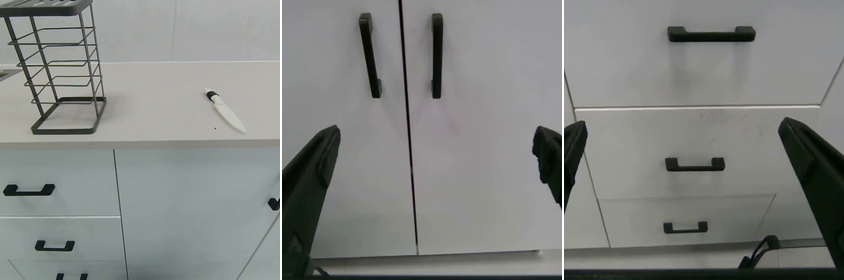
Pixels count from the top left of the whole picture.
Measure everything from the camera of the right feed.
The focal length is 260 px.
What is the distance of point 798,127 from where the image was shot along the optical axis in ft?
0.404

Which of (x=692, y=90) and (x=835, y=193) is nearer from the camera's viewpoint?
(x=835, y=193)

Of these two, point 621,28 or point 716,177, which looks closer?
point 621,28

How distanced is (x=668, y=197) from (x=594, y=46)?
0.988 ft

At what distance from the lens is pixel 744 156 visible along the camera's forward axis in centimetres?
44.8

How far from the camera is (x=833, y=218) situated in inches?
3.80

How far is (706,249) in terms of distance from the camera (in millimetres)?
696

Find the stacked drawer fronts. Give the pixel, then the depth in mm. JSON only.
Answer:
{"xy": [696, 163], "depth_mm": 434}

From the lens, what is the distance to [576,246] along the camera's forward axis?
538 millimetres

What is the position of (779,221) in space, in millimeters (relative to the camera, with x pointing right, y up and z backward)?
(167, -185, -607)

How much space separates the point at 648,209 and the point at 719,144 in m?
0.202

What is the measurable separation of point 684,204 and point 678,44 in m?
0.318

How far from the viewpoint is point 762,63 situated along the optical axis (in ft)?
1.125

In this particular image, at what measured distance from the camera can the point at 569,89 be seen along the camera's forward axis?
0.306 meters

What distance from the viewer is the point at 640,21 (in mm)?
273

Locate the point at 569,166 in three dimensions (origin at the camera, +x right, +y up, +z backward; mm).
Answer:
(-54, -11, -96)

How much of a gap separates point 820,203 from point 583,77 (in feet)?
0.952

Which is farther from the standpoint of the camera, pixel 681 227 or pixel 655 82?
pixel 681 227
